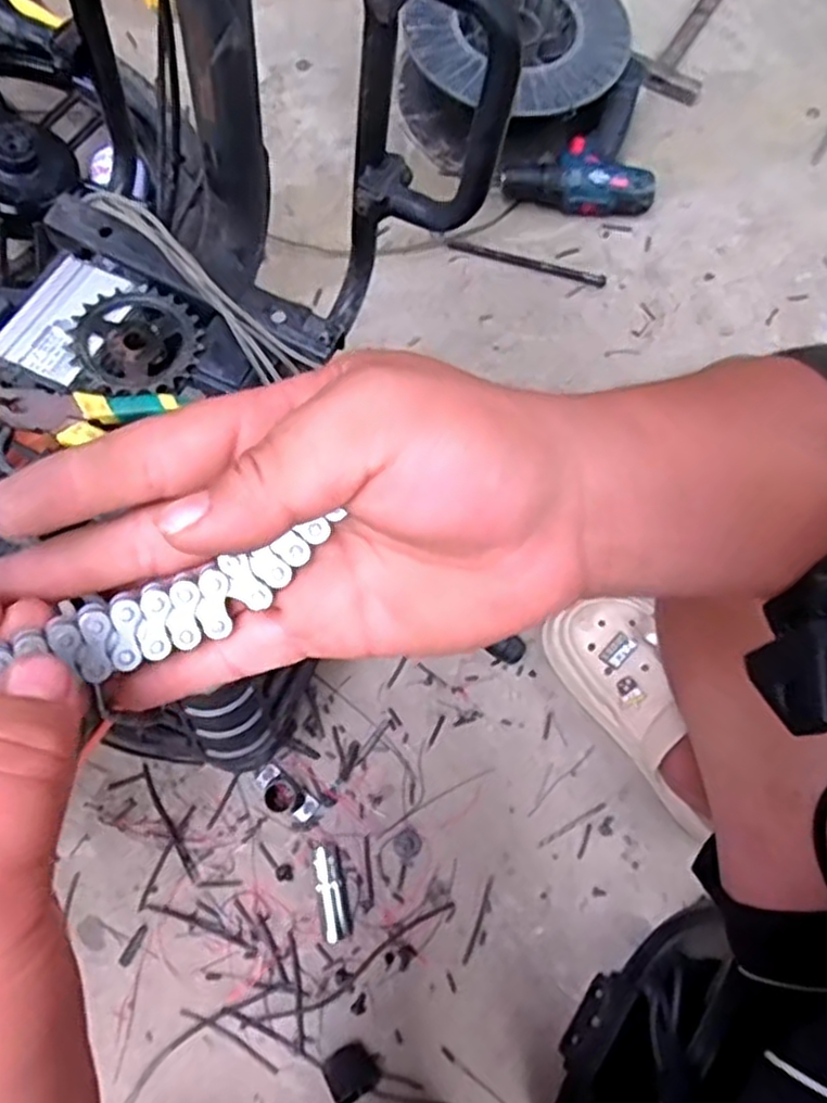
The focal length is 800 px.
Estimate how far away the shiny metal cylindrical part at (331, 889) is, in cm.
71.7
